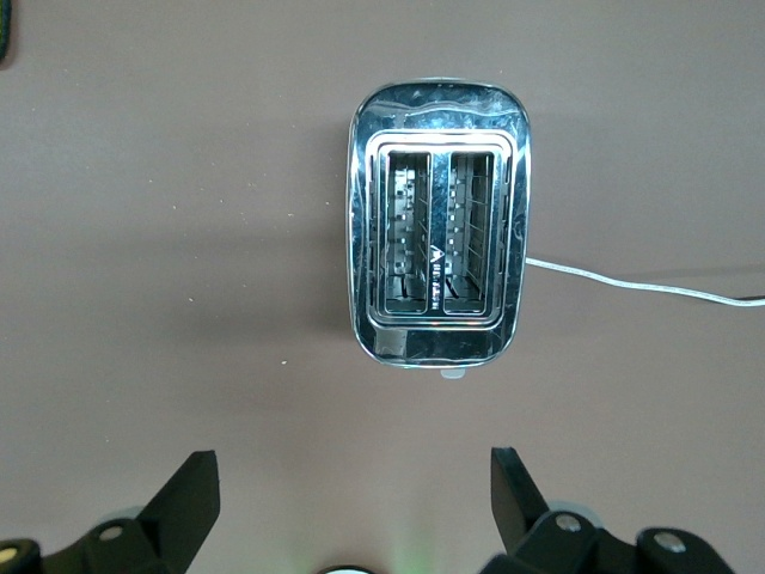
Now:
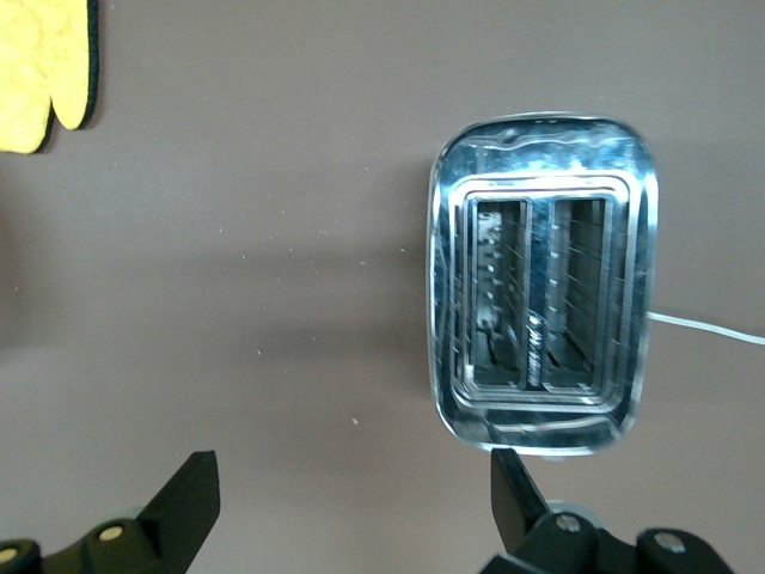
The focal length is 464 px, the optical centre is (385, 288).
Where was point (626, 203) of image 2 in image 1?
[509, 158]
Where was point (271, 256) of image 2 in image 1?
[202, 207]
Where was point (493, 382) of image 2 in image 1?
[402, 309]
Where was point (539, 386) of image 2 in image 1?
[439, 310]
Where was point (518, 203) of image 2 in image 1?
[425, 158]
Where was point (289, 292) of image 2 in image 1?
[220, 241]
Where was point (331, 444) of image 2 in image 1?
[261, 384]
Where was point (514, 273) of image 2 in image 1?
[424, 221]
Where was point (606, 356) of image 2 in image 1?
[493, 285]
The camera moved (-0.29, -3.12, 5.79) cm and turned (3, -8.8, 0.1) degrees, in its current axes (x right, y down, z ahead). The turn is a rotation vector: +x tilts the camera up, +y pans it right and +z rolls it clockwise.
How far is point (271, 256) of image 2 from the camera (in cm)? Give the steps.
Same point in image 1: (202, 207)
Lens distortion: small
With the camera's turn undone = (202, 207) rotated by (-3, 8.8, -0.1) degrees = (281, 235)
Shift in y = 235 − 256 = -21 px
Pixels from centre = 235 − 288 = -53 px
Depth = (focal length × move down − pixels from centre × move ahead) ÷ shift = (464 × (-3.12) − (-53) × 5.79) ÷ (-21) = (-1447.68 − (-306.87)) ÷ (-21) = -1140.81 ÷ (-21) = 54.3 cm
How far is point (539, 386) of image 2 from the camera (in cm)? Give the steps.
Same point in image 1: (439, 310)
Lens distortion: small
With the camera's turn undone = (439, 310) rotated by (-3, 8.8, -0.1) degrees = (514, 335)
Shift in y = 335 − 386 = -51 px
Pixels from centre = 335 − 288 = 47 px
Depth = (focal length × move down − pixels from centre × move ahead) ÷ shift = (464 × (-3.12) − 47 × 5.79) ÷ (-51) = (-1447.68 − 272.13) ÷ (-51) = -1719.81 ÷ (-51) = 33.7 cm
